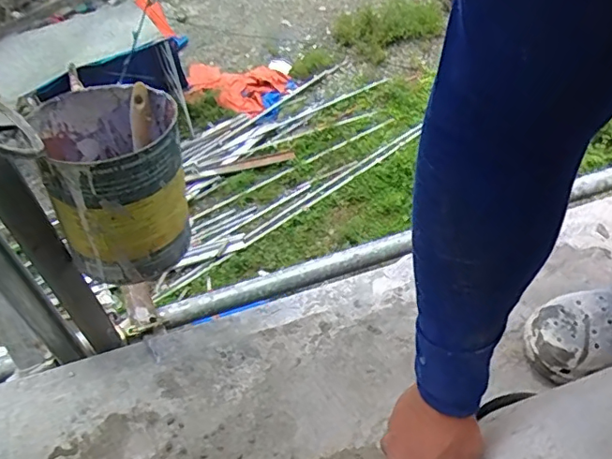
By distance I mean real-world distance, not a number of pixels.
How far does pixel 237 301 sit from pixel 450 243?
70.7 centimetres

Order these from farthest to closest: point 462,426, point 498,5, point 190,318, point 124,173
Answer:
point 190,318 → point 124,173 → point 462,426 → point 498,5

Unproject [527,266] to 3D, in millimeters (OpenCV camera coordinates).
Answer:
(172, 29, 415)

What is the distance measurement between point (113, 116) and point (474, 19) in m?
0.525

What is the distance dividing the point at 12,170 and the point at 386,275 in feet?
1.912

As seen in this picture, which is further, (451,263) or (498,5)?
(451,263)

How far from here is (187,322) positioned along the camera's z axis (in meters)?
1.008

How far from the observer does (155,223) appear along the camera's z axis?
661mm

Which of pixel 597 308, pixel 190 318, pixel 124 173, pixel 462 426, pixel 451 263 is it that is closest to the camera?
pixel 451 263

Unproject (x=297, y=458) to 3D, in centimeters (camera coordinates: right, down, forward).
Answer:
(-1.2, 30.9, 71.3)

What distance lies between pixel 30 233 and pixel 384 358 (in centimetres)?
51.9

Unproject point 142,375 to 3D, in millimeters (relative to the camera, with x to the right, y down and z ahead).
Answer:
(-250, 223, 805)

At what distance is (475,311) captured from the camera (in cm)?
41.9

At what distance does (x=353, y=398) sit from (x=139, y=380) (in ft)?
1.065

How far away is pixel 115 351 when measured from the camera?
853mm

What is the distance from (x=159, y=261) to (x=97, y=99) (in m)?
0.225

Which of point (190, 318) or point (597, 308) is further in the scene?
point (190, 318)

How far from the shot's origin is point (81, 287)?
2.545 feet

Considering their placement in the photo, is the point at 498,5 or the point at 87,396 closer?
the point at 498,5

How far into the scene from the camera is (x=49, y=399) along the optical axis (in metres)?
0.792

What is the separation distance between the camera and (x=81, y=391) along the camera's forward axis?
0.794 metres

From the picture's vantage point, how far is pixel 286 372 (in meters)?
0.788

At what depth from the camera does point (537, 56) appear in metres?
0.287
